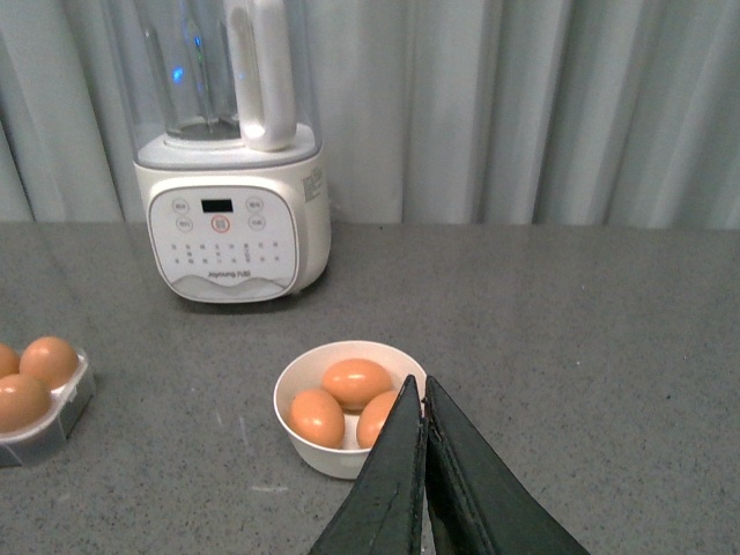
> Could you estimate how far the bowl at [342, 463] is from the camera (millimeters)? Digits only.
318
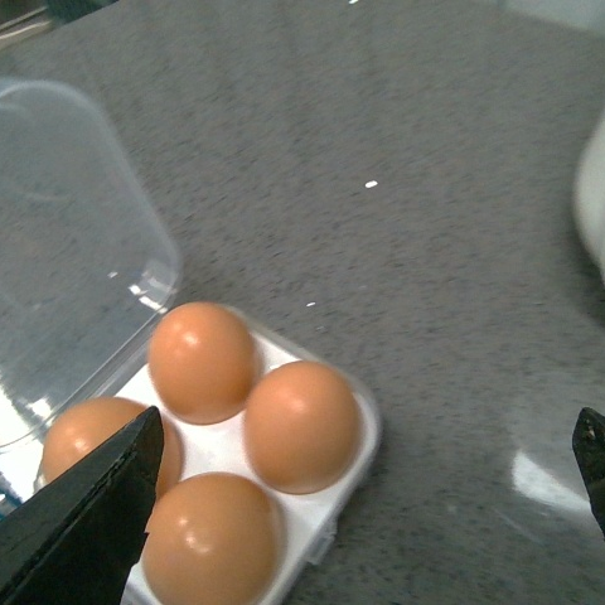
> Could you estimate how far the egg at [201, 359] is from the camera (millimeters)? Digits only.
174
